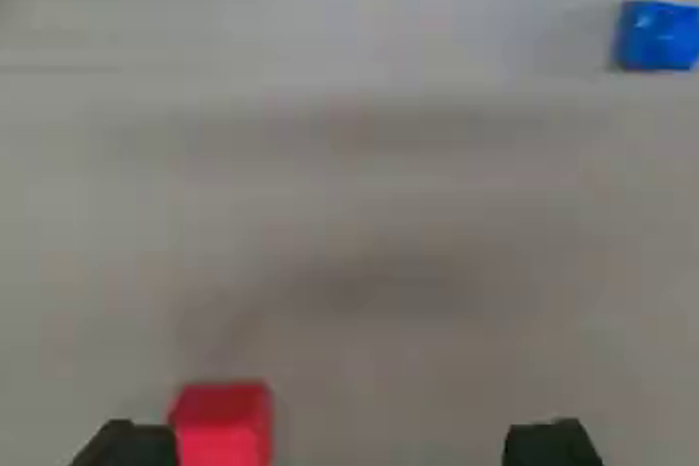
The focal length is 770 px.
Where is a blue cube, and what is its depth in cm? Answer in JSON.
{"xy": [664, 36], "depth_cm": 36.6}
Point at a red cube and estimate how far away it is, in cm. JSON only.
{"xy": [222, 445], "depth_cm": 39.1}
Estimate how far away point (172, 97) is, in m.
0.40
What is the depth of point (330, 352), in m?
0.44
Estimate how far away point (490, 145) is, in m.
0.41
